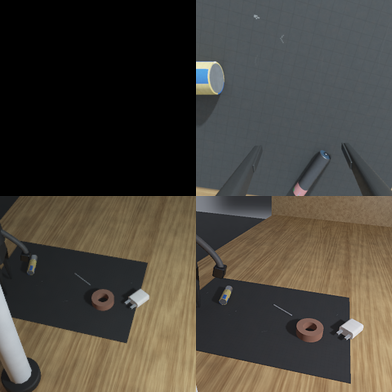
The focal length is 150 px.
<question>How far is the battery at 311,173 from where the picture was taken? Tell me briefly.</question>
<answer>Looks like 123mm.</answer>
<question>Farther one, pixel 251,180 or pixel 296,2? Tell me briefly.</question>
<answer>Probably pixel 251,180.</answer>
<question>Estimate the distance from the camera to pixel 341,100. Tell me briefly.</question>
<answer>Depth: 117mm.</answer>
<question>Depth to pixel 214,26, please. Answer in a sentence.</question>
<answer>Pixel 214,26 sits about 103mm away.</answer>
